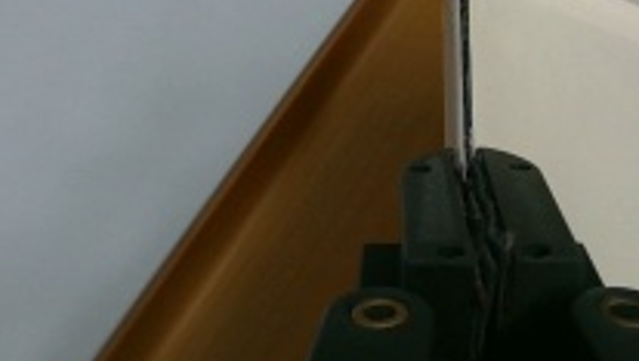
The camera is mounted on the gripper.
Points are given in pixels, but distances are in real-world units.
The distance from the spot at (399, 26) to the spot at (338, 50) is 2.5 centimeters.
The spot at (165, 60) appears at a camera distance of 20.9 centimeters.
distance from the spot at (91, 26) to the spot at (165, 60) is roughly 2.6 centimeters
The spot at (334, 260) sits 18.0 centimeters from the camera.
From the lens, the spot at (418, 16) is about 21.1 centimeters away.
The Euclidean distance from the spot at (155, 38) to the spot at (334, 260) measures 9.0 centimeters.
